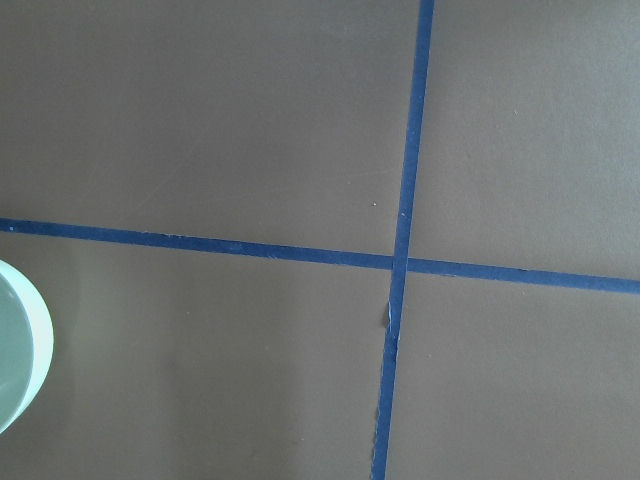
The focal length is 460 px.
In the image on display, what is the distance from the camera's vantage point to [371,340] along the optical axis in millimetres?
336

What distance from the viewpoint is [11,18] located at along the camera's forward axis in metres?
0.342

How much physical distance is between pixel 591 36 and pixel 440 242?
0.601 feet

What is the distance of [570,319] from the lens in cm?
33.3

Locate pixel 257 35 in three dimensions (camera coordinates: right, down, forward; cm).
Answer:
(-4.6, -14.8, 33.7)

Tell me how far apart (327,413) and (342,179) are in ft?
0.561

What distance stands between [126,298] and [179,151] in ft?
0.378

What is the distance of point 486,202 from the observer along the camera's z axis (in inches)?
13.13

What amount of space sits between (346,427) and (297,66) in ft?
0.871

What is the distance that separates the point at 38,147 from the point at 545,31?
0.380m

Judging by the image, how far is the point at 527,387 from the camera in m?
0.334

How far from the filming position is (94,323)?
0.342 m

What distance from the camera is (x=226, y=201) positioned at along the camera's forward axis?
0.338 metres

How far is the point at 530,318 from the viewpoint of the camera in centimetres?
33.3

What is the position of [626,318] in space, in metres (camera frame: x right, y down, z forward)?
(0.220, 0.058, 0.332)

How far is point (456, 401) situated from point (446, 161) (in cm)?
17.4

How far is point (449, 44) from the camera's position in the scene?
333 mm

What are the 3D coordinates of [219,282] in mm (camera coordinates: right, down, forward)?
(-75, 32, 339)
